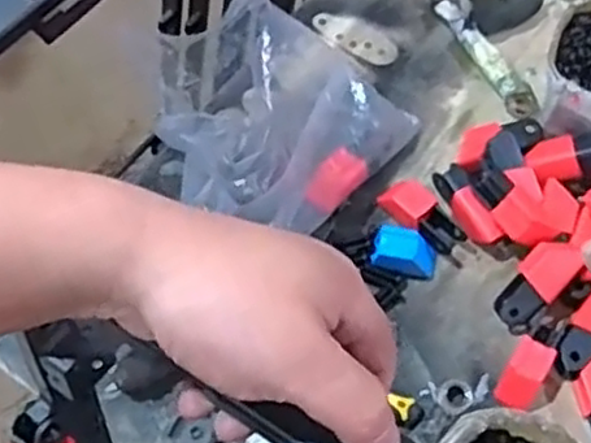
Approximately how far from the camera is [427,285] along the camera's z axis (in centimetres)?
71.7

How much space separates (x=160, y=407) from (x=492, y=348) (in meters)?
0.274

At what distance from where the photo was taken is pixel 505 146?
73.3 centimetres

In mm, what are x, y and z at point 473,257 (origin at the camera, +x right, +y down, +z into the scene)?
(155, 32, 730)

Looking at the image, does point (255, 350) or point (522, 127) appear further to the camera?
point (522, 127)

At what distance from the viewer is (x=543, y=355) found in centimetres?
65.2

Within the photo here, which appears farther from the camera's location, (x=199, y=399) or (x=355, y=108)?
(x=355, y=108)

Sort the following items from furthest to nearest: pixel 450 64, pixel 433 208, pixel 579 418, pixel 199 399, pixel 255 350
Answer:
pixel 450 64 > pixel 433 208 > pixel 579 418 > pixel 199 399 > pixel 255 350

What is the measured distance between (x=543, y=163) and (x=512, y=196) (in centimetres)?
7.4

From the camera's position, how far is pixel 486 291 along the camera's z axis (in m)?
0.718

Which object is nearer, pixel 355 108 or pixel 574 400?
pixel 574 400

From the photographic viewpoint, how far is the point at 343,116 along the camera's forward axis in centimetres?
75.3

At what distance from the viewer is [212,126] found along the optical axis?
2.145 ft

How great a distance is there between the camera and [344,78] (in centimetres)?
75.9

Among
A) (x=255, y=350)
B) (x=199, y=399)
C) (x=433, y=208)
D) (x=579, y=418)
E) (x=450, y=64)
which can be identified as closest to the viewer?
(x=255, y=350)

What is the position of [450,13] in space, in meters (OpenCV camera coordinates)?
(0.157, -0.210, 0.857)

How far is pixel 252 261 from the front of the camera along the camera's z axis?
0.307 metres

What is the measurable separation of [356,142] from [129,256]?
475mm

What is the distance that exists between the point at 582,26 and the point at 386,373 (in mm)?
533

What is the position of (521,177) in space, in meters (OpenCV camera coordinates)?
(0.192, -0.038, 0.712)

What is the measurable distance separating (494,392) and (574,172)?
21.7 cm

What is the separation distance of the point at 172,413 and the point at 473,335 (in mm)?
252

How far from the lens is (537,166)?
0.743 meters
